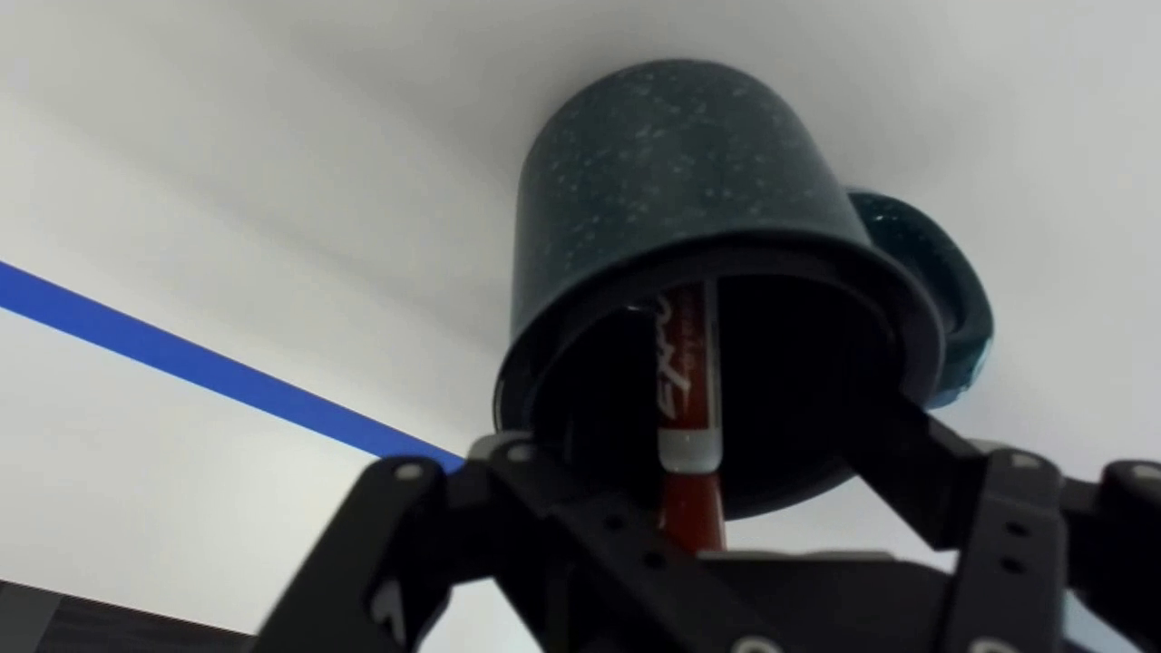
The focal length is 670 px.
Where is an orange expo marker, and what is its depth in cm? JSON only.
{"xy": [690, 413], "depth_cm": 15.3}
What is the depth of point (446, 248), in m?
0.228
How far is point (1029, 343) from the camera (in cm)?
27.6
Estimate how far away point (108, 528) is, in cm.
34.6
